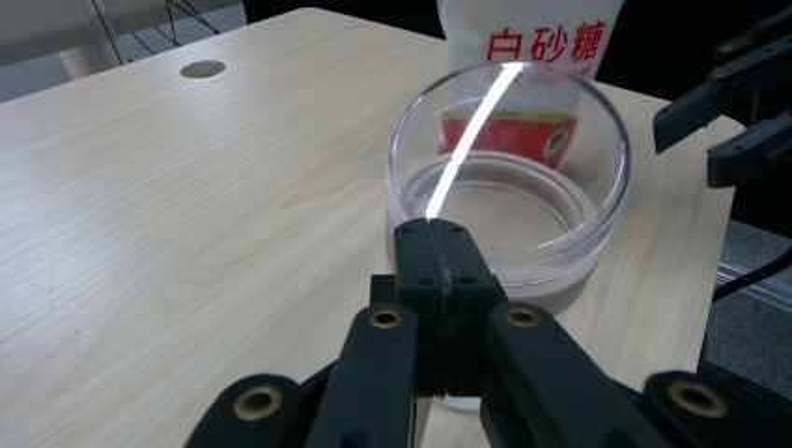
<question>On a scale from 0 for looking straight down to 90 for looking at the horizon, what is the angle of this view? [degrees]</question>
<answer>about 47 deg</answer>
